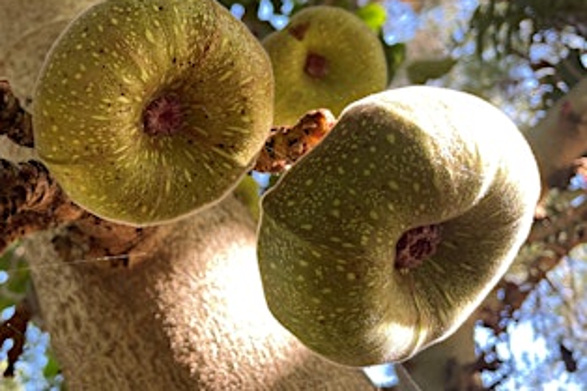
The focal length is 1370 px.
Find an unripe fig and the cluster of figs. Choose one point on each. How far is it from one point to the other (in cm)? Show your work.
Unripe fig: at (397, 225), depth ≈ 20.4 cm
Cluster of figs: at (167, 154), depth ≈ 21.8 cm
Offset across the image ≈ 3.6 cm
Depth offset = 21.8 - 20.4 = 1.4 cm
Straight-line distance = √(offset across the image² + depth offset²) = √(3.6² + 1.4²) = 3.9 cm
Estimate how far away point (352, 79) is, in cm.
27.3
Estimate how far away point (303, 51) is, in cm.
27.8
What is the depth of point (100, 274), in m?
0.254
